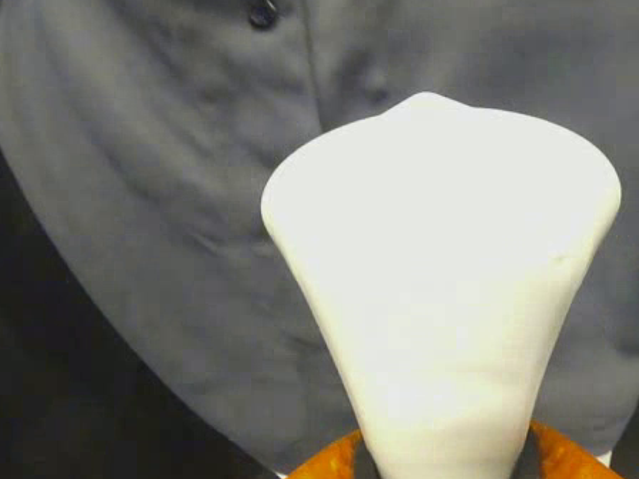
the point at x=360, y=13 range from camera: 0.19 m
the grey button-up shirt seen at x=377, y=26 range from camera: 0.19 m
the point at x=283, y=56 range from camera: 0.21 m
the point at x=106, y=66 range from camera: 0.23 m
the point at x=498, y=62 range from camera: 0.19 m
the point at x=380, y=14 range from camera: 0.19 m
